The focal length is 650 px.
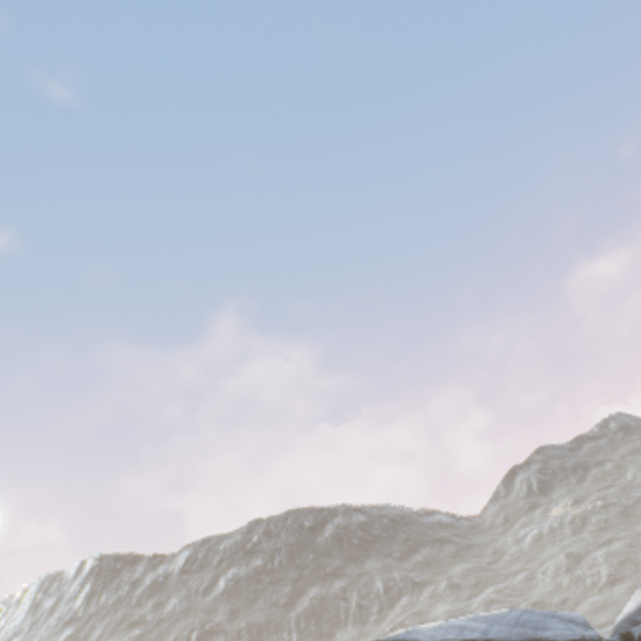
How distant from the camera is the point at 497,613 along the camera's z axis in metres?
21.6

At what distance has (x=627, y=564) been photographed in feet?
201

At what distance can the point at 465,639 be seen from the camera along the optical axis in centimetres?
1935

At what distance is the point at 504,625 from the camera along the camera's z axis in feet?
67.0

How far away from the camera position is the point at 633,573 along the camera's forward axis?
59.2m

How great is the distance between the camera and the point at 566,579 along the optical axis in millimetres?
65796

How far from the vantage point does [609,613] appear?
50734mm

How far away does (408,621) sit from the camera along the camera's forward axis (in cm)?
7184
